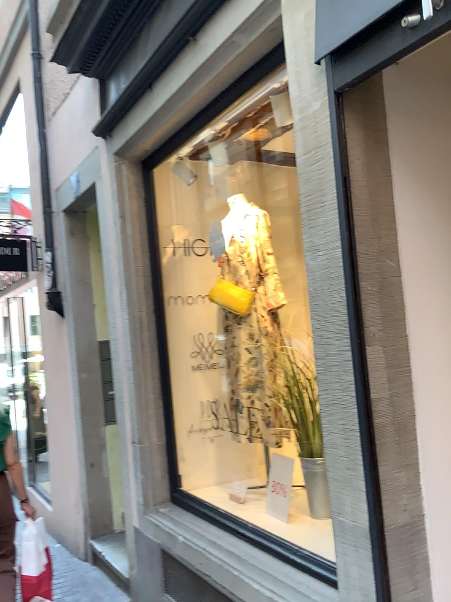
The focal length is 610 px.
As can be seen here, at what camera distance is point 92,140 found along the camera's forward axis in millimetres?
4003

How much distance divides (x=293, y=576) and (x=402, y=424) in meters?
0.84

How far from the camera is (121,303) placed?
359 cm

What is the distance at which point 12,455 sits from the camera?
135 inches

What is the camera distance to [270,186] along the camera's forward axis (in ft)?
14.6

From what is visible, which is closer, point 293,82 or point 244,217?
point 293,82

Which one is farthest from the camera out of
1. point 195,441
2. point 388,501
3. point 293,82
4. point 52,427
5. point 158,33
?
point 52,427

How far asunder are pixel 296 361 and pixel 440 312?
3.95ft

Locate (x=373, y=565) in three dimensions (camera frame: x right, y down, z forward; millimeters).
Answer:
(435, 774, 1778)

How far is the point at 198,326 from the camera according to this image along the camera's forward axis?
378cm

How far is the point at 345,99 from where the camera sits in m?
1.84

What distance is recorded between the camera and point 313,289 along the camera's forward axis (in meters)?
1.94

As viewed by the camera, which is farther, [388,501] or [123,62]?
[123,62]

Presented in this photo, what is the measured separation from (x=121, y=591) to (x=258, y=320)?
6.81ft

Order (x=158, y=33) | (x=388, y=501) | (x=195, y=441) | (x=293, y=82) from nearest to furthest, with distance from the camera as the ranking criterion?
(x=388, y=501), (x=293, y=82), (x=158, y=33), (x=195, y=441)

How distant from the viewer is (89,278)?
15.9 ft

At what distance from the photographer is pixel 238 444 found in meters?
3.76

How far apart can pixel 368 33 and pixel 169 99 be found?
4.59 ft

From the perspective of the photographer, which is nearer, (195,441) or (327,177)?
(327,177)

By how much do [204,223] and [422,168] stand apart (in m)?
1.96

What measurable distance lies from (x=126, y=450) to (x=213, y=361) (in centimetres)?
75

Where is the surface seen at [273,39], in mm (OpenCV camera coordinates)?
(170, -928, 2206)

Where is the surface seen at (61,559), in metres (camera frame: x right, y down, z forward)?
(-1.28, 2.00, 4.69)
